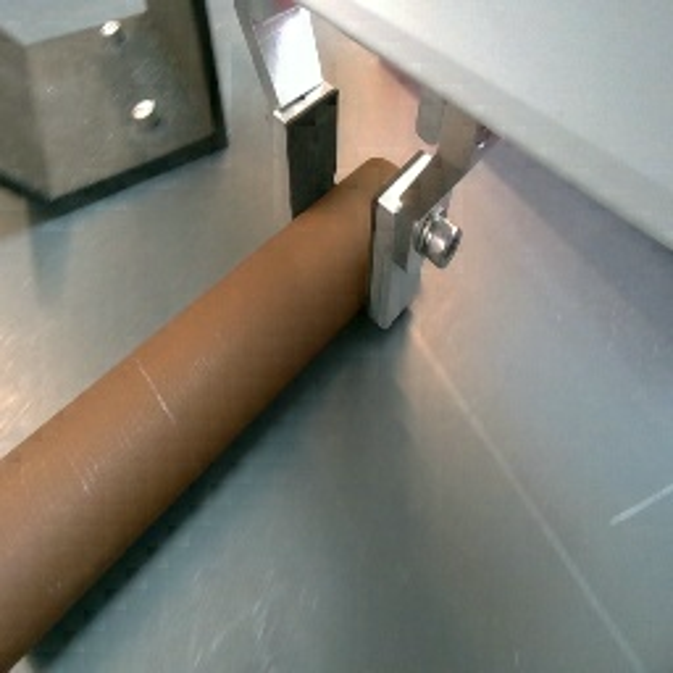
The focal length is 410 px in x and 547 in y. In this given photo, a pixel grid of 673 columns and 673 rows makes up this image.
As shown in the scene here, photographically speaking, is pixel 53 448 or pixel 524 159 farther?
pixel 524 159

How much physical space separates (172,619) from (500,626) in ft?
0.268

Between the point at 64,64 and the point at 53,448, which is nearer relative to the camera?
the point at 53,448

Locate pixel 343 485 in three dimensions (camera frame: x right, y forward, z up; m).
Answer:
(0.004, 0.118, -0.032)

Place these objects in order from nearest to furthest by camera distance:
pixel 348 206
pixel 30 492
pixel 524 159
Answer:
1. pixel 30 492
2. pixel 348 206
3. pixel 524 159

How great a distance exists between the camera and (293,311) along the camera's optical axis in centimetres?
12.8

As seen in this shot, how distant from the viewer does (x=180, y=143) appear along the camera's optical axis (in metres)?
0.186

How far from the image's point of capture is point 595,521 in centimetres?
11.2

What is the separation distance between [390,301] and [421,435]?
3.5cm

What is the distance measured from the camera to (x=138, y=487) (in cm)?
10.7

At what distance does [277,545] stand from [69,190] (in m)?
0.143

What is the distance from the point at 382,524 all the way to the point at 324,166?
0.094 m

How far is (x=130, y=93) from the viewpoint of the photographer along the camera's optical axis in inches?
8.11

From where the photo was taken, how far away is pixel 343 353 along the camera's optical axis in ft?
0.456

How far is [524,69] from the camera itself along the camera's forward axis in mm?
63

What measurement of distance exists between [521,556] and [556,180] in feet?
0.434

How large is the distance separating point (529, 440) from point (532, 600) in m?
0.035

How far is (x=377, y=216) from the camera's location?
0.395ft

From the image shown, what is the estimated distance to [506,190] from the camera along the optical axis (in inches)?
7.08

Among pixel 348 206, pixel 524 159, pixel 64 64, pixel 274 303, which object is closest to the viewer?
pixel 274 303

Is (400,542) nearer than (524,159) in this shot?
Yes

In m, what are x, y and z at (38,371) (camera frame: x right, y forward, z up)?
(-0.098, 0.136, -0.009)

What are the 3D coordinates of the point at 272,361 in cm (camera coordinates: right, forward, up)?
(-1.7, 12.4, -0.6)
